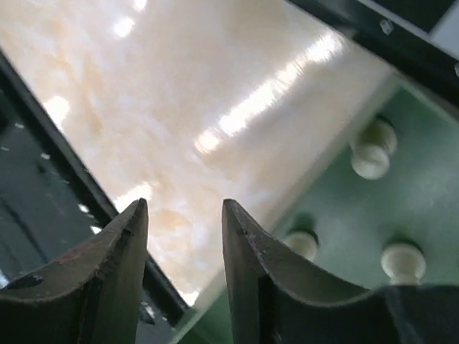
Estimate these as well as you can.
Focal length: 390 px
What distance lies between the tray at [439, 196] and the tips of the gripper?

11.8 centimeters

